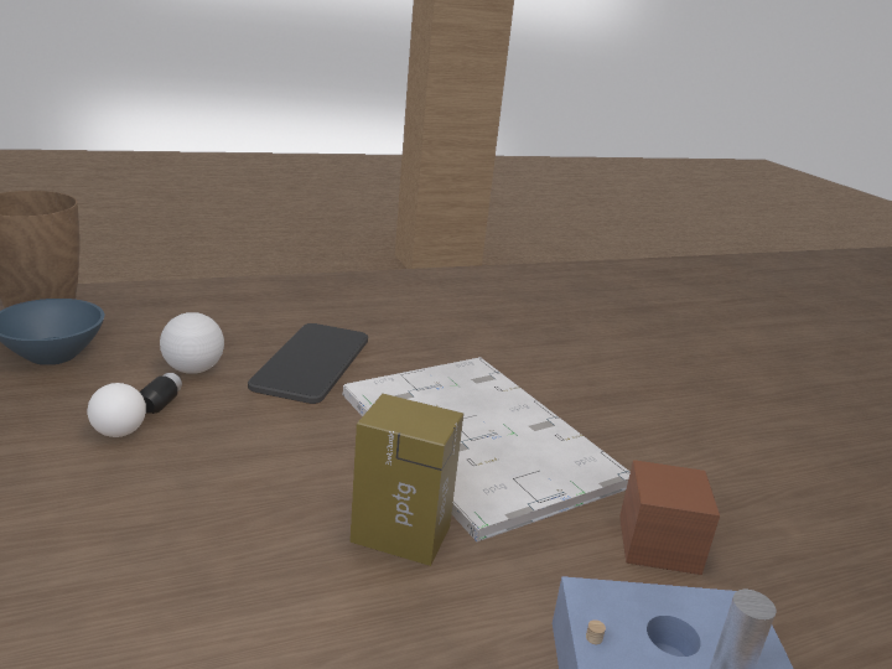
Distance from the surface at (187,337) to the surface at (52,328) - 16.2 cm
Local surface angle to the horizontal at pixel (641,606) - 0°
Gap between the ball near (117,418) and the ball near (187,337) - 6.8 cm
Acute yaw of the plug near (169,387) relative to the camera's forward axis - 9°
